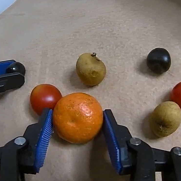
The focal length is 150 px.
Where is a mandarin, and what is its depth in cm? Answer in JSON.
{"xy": [77, 117], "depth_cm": 10.1}
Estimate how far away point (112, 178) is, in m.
0.09
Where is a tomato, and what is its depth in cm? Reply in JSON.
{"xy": [44, 97], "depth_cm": 12.4}
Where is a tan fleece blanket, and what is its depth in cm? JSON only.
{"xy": [98, 23], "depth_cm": 17.5}
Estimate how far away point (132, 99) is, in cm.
12.2
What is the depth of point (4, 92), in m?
0.17
